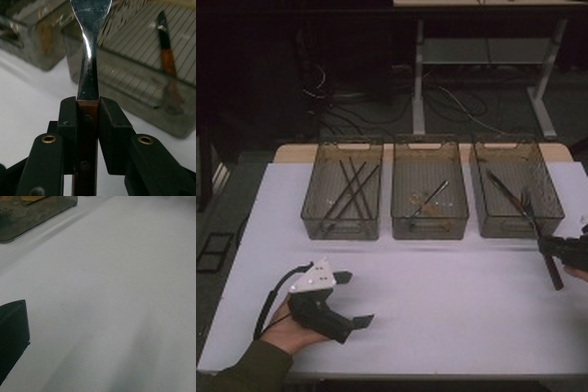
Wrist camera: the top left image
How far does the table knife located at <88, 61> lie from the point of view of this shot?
93 mm
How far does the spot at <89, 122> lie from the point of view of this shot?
87 mm
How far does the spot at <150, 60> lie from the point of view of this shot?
259 mm
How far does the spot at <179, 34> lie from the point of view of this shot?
290 mm
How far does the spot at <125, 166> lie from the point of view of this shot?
74 mm
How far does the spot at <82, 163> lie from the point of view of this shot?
85 mm
